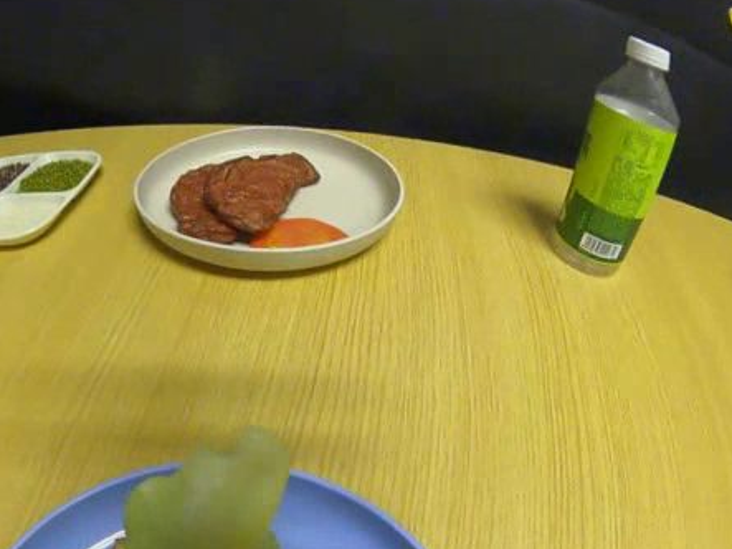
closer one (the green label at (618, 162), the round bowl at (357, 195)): the green label
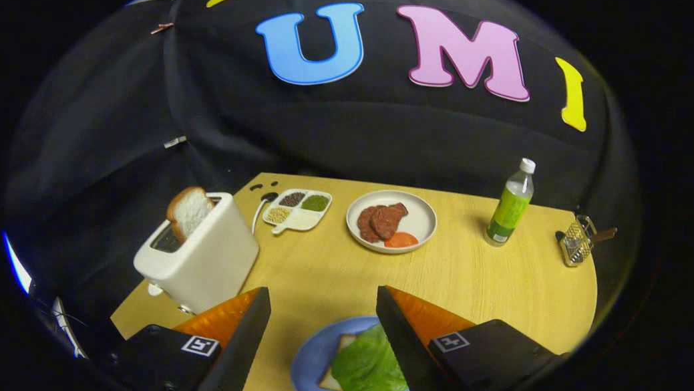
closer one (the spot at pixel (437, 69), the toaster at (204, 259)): the toaster at (204, 259)
